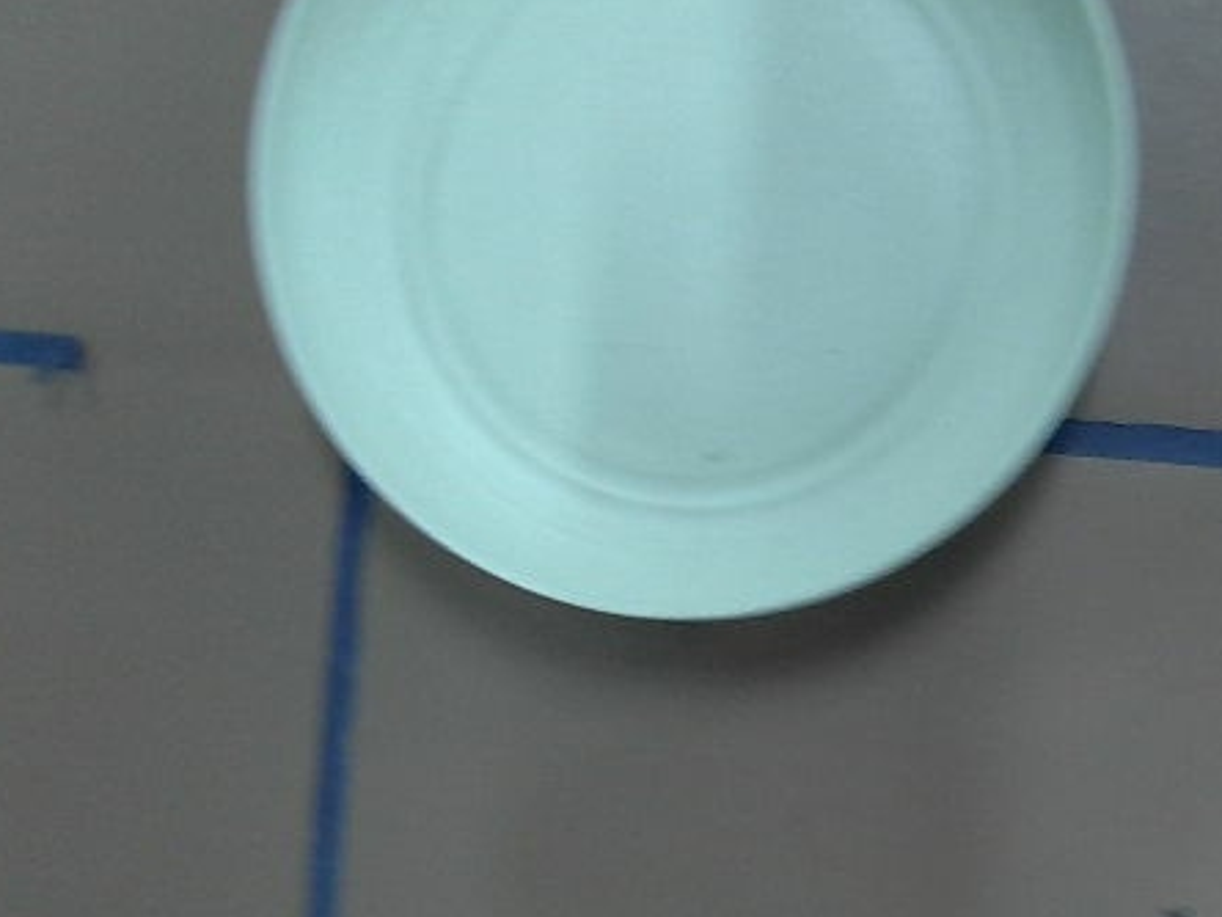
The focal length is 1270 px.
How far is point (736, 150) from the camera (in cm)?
34.7
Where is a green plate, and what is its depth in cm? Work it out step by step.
Location: (692, 254)
Edges: (260, 285), (1121, 285)
Size in pixels = 1121 - 260 = 861 px
Real size ≈ 22.5 cm
Distance from the camera = focal length × real size / size in pixels = 1270 × 22.5 / 861 = 33.2 cm
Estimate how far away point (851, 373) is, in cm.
34.4
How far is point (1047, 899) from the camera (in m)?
0.34
